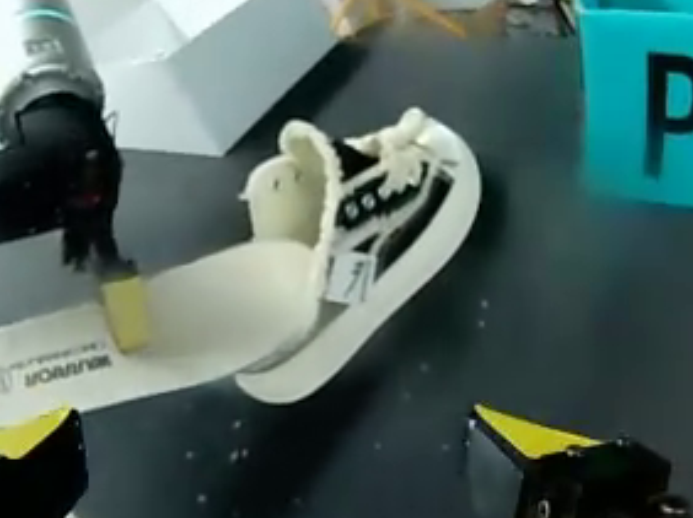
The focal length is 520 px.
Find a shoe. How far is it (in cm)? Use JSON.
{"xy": [382, 204], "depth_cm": 33.4}
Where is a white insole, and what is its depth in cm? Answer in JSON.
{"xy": [234, 305], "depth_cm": 31.0}
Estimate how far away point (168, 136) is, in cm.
65.4
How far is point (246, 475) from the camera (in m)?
0.305
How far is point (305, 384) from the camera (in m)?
0.332
